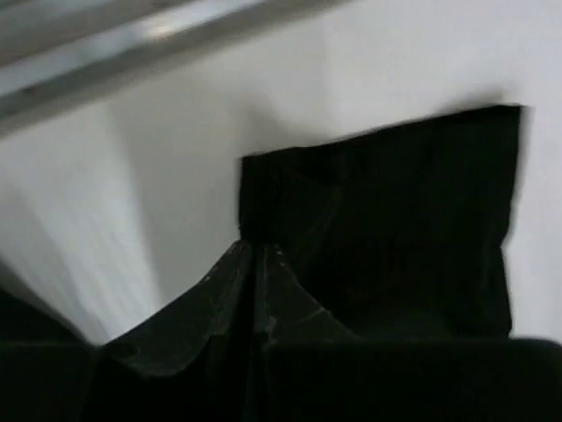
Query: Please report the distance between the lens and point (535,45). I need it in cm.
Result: It's roughly 26.7 centimeters from the lens.
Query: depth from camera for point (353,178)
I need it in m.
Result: Its depth is about 0.246 meters.
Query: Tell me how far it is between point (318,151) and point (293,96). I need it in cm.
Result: Roughly 2.7 centimeters in a straight line.
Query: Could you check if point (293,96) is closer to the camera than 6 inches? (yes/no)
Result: No
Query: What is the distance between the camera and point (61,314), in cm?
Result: Around 22.8 centimeters.
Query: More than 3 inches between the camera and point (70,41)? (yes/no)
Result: Yes
